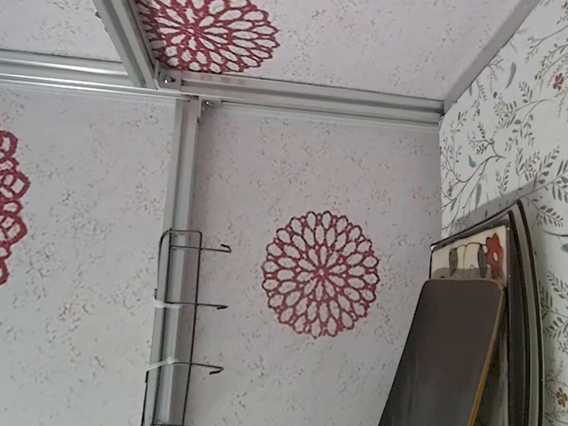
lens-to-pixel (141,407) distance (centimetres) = 67.4
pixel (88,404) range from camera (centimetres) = 67.4
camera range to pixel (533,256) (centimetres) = 39.8
